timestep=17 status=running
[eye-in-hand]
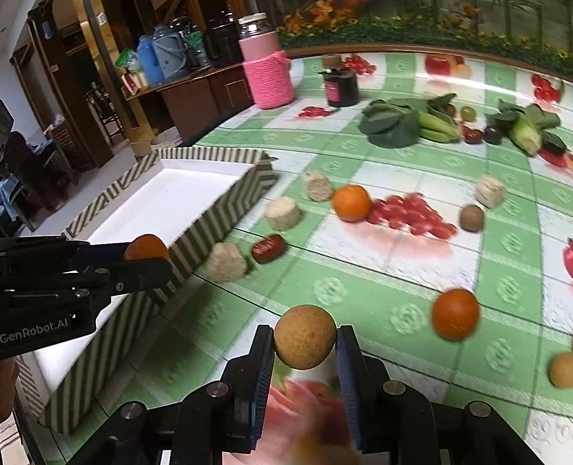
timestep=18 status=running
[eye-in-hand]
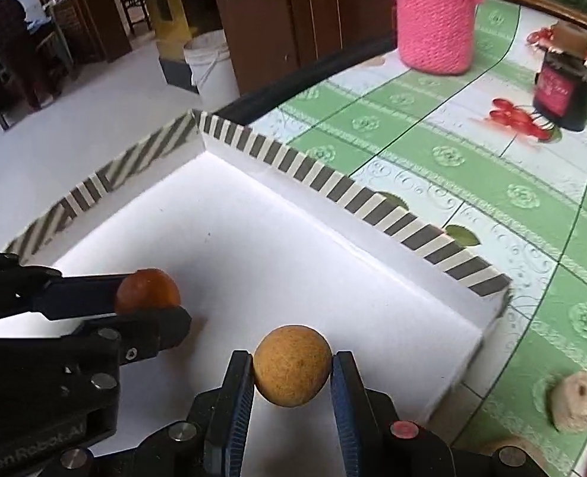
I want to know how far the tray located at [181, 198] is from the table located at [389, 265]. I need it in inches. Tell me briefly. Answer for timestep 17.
approx 9.8 inches

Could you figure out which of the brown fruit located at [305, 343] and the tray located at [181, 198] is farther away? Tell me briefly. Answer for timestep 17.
The tray.

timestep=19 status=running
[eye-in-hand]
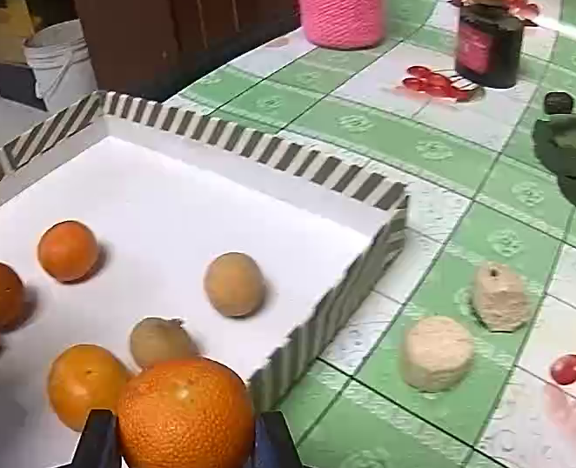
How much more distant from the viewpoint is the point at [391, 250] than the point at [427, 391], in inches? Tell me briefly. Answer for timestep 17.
That's about 3.1 inches.

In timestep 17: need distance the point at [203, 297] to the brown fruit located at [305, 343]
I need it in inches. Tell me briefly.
approx 5.3 inches

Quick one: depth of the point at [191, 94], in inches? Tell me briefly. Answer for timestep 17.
Looks like 56.1 inches.

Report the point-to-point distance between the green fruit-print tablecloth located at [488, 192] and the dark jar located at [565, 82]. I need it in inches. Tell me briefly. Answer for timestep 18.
It comes to 5.8 inches.

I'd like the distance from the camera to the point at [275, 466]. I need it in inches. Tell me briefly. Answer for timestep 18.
Maybe 4.8 inches.

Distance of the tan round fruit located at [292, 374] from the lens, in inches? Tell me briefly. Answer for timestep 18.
About 4.2 inches from the camera.

